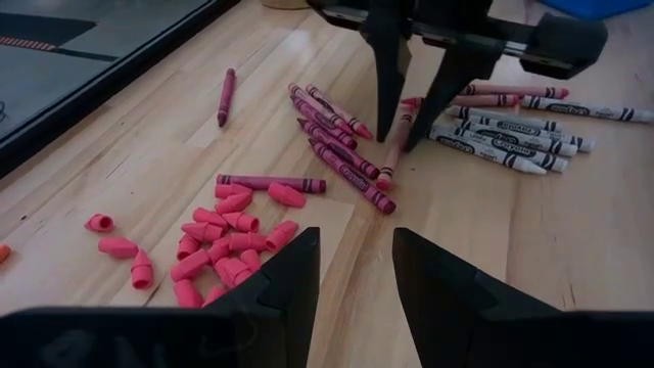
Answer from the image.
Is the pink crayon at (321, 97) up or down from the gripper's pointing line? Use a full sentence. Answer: For pointing at the pink crayon at (321, 97), the required vertical shift in the tool frame is up.
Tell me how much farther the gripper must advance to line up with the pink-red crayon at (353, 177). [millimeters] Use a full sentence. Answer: Ignoring sideways offset, the pink-red crayon at (353, 177) is ahead of the fingertips along the gripper's pointing direction by 118 millimeters.
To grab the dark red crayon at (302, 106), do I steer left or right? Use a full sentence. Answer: To reach the dark red crayon at (302, 106), the hand has to go left.
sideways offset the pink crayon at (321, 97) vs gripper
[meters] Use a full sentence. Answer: The sideways correction needed to align the end effector with the pink crayon at (321, 97) is 0.018 meters to the left.
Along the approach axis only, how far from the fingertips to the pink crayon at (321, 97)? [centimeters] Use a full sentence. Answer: Ignoring sideways offset, the pink crayon at (321, 97) is ahead of the fingertips along the gripper's pointing direction by 20.6 centimeters.
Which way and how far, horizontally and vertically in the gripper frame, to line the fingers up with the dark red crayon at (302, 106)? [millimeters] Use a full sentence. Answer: The in-plane displacement from the gripper axis to the dark red crayon at (302, 106) amounts to 34 millimeters to the left and 22 millimeters up.
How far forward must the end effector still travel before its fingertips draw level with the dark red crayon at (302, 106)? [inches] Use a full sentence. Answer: Only counting the approach direction, the dark red crayon at (302, 106) is forward of the fingertip plane by 7.8 inches.
